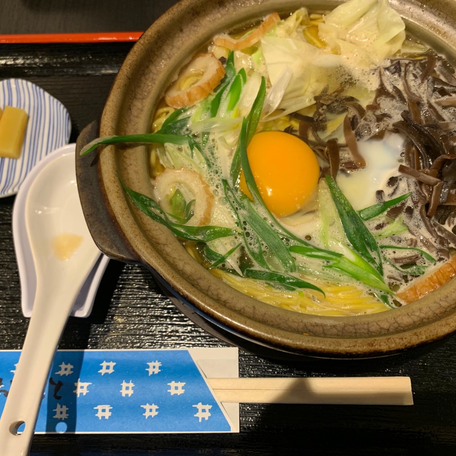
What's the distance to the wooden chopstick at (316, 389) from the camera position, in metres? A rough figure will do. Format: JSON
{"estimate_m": 0.22}
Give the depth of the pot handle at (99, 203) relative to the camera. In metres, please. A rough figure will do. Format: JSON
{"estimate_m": 0.19}
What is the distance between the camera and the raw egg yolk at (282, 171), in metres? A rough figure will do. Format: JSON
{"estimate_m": 0.22}
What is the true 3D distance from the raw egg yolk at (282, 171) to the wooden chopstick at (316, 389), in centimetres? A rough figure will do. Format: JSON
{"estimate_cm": 11}
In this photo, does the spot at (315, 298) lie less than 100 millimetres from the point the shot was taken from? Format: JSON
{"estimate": false}
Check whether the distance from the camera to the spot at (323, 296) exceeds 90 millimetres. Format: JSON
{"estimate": true}
